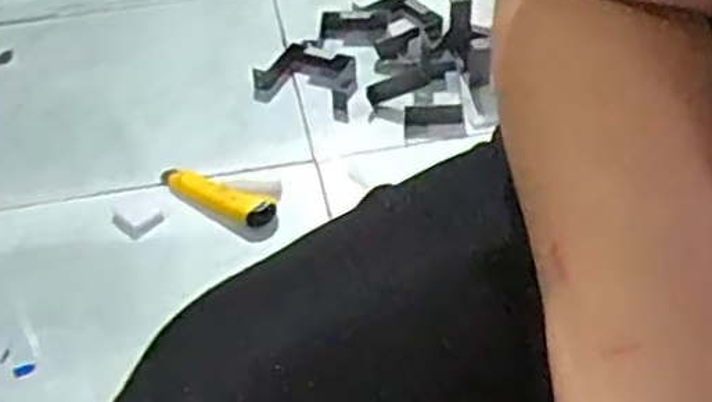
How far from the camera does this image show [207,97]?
3.741 feet

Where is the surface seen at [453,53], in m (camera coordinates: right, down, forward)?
(0.120, -0.182, 1.104)

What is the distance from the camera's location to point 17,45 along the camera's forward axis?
118.6 centimetres

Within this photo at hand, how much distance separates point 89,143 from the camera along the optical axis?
1132 millimetres

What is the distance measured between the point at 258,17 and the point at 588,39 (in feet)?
3.024

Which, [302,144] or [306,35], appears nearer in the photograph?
[302,144]

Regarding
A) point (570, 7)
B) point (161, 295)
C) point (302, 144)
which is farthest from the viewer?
point (302, 144)

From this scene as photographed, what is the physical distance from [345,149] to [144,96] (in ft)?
1.002

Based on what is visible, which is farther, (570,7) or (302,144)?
(302,144)

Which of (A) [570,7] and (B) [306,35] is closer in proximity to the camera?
(A) [570,7]

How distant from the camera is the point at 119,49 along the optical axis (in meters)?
1.211

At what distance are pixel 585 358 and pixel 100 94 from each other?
41.14 inches

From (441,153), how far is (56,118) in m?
0.500

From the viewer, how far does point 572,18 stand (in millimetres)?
334

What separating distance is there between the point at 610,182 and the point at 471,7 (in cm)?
87.7

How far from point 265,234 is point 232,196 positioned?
2.25 inches

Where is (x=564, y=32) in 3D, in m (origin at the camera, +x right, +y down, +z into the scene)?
(0.078, -0.063, 0.333)

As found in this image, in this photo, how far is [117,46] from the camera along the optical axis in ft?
3.997

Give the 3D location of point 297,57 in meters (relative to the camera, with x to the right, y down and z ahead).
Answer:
(-0.074, -0.180, 1.128)

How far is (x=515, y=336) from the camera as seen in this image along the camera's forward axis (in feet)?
1.344

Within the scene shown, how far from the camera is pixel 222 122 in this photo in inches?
43.17

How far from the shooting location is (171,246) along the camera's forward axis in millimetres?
942

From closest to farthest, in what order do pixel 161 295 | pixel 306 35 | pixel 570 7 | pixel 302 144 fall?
pixel 570 7 → pixel 161 295 → pixel 302 144 → pixel 306 35
